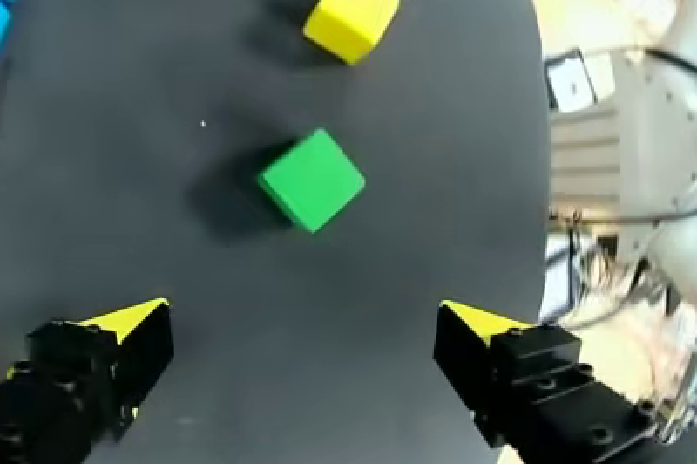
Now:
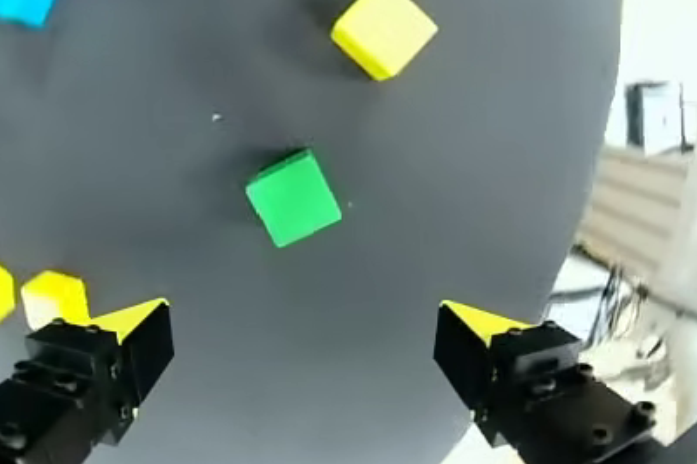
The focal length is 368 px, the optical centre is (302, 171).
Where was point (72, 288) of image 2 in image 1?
hidden
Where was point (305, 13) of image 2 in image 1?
[275, 14]
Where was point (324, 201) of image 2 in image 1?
[346, 172]
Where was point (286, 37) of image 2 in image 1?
[260, 38]
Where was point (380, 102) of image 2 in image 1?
[359, 84]
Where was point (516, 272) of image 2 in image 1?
[516, 221]
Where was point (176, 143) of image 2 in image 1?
[164, 161]
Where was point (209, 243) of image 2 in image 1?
[219, 266]
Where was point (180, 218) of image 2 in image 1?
[180, 245]
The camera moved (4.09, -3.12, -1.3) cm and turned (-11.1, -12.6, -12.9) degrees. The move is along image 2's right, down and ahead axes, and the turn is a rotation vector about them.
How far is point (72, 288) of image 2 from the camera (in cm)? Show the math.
In image 1: hidden, so can't triangulate
Depth ≈ 17.7 cm
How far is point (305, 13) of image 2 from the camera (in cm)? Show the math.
In image 1: (275, 14)
Lens distortion: too large to triangulate
Depth ≈ 16.2 cm
